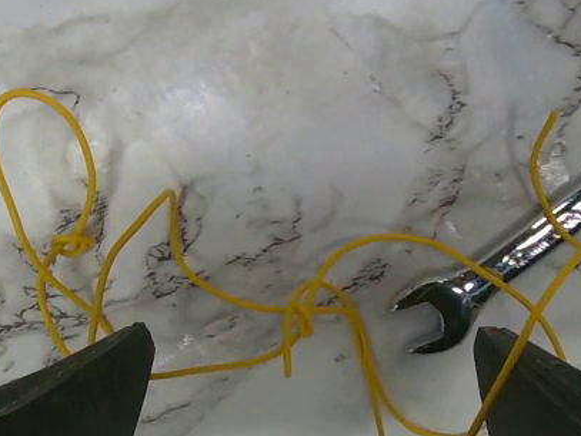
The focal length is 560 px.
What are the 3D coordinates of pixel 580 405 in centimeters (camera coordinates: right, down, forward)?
(4.9, 3.1, 8.7)

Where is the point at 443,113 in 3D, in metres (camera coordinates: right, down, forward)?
(0.042, -0.029, 0.153)

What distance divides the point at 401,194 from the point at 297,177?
0.03 m

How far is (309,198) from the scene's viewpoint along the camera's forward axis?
0.524ft

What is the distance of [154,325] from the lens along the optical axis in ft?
0.56

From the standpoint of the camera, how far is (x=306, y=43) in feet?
0.50

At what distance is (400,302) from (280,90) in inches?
2.74

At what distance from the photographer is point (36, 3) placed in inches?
6.00

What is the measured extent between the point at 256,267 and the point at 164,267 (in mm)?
27

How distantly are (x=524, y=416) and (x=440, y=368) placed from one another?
5.6 cm

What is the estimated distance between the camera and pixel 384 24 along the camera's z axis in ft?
0.49

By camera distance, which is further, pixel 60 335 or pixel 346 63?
pixel 60 335

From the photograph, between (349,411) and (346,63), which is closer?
(346,63)

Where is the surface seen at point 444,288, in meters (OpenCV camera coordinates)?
(0.045, 0.021, 0.160)

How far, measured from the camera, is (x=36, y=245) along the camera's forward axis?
16.6 centimetres

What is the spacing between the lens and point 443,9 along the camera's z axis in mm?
147

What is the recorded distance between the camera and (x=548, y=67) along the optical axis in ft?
0.49

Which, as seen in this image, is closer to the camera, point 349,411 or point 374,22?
point 374,22

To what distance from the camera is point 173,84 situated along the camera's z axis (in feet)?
0.51

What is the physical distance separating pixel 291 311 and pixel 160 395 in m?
0.05
